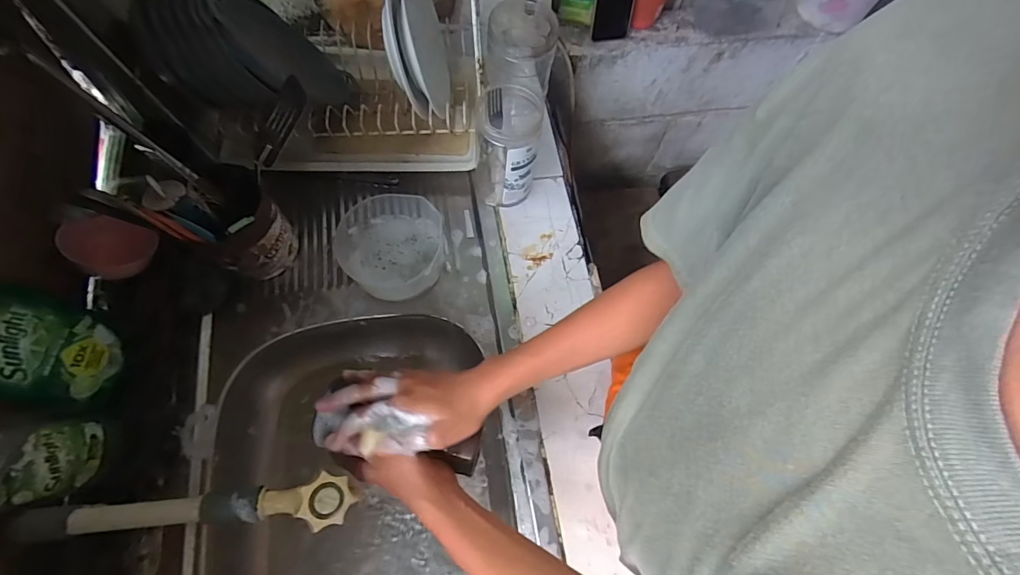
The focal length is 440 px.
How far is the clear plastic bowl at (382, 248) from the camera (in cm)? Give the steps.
Edge pixels: (332, 247), (445, 247)
Actual size ≈ 17.0 cm
Size in pixels = 445 − 332 = 113 px
Distance = focal length × actual size / size in pixels = 440 × 17.0 / 113 = 66.2 cm
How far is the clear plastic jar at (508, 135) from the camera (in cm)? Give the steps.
Edge pixels: (512, 80), (512, 206)
Actual size ≈ 18.6 cm
Size in pixels = 206 − 80 = 126 px
Distance = focal length × actual size / size in pixels = 440 × 18.6 / 126 = 65.0 cm
